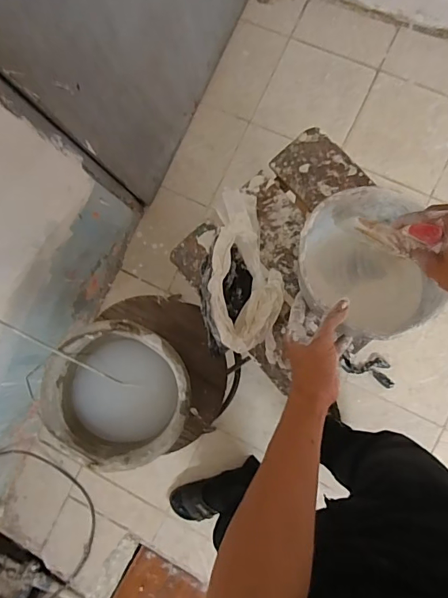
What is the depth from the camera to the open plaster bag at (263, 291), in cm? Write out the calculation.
Opposite edges: (254, 195), (240, 354)
Real span across the view ≈ 21.6 cm
Apparent span = √((254 - 240)² + (354 - 195)²) = 160 px
Focal length ≈ 430 px
Depth = focal length × real span / apparent span = 430 × 21.6 / 160 = 58.0 cm
